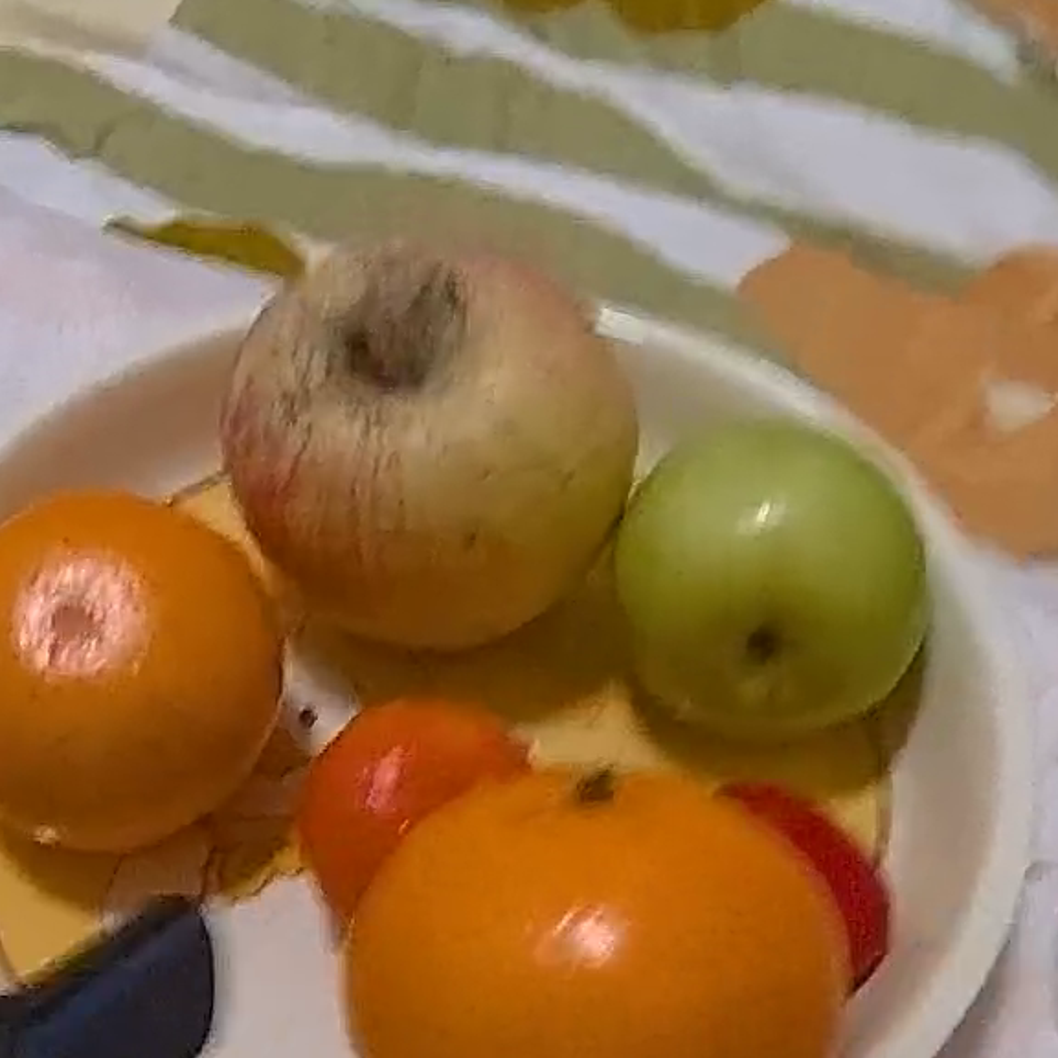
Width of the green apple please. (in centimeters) 5.0
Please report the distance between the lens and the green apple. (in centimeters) 21.8
